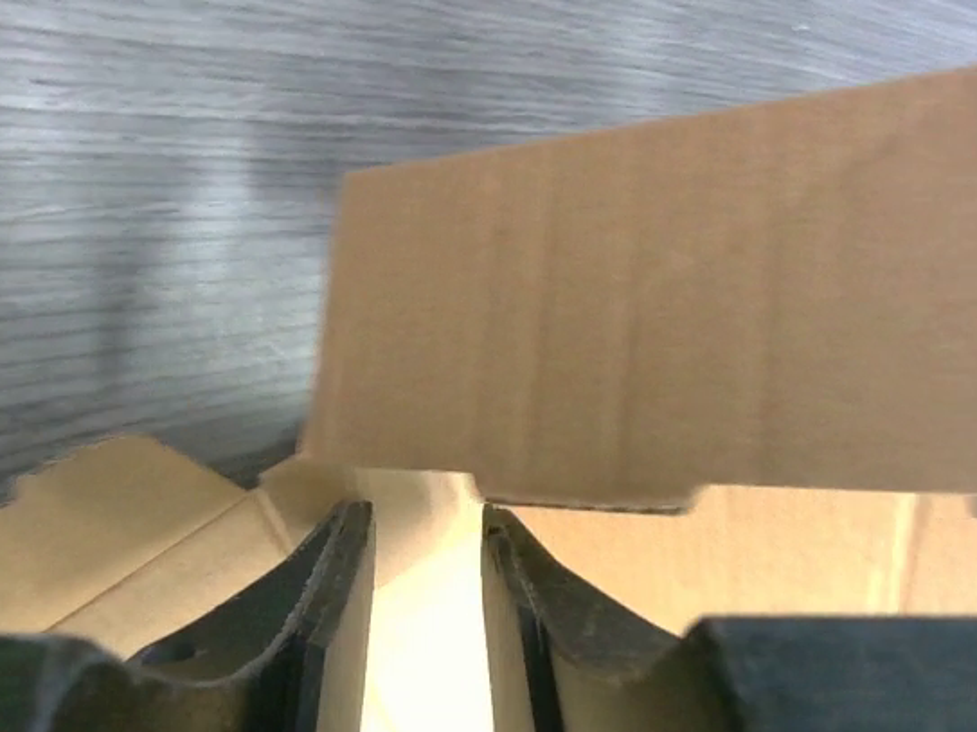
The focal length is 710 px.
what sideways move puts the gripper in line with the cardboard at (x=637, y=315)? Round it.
3 cm right
